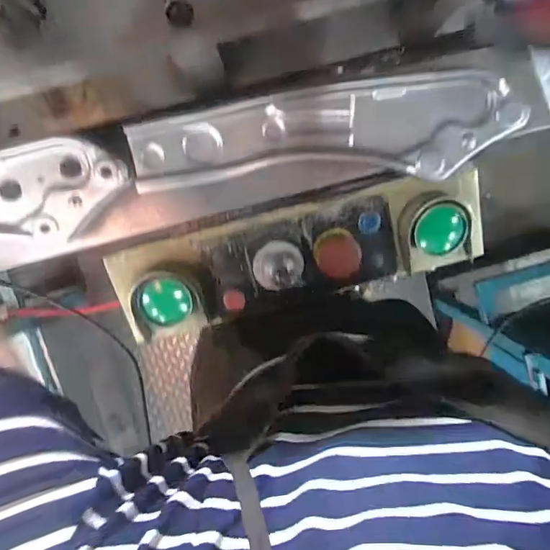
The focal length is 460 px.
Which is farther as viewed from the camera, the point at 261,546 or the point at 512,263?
the point at 512,263

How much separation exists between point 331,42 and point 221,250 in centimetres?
28.5

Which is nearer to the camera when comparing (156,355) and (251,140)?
(251,140)

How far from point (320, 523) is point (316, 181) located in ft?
1.422

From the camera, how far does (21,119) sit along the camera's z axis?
537 mm

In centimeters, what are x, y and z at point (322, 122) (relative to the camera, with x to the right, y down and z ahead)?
(5.3, -17.2, 52.5)

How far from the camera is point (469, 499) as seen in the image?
0.732 ft

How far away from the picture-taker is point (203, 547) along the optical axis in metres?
0.195

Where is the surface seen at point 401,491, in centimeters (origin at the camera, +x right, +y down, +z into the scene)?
(6.2, 10.7, 22.9)

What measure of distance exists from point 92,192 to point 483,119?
44.7 cm

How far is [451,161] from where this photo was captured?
52.6 centimetres

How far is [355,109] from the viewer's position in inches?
20.35

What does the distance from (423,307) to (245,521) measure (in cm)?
127.5

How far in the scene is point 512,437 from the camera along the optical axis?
10.24 inches

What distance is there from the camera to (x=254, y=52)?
541 millimetres

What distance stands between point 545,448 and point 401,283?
3.721 feet

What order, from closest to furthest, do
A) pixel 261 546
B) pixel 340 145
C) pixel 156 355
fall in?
pixel 261 546 < pixel 340 145 < pixel 156 355

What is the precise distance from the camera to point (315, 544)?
206 millimetres

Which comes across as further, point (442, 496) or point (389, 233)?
point (389, 233)

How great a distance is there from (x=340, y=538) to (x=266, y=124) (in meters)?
0.429

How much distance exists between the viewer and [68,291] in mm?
1269

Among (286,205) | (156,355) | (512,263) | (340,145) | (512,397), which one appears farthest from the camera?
(512,263)

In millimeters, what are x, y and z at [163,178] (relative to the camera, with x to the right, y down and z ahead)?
(-132, -114, 546)
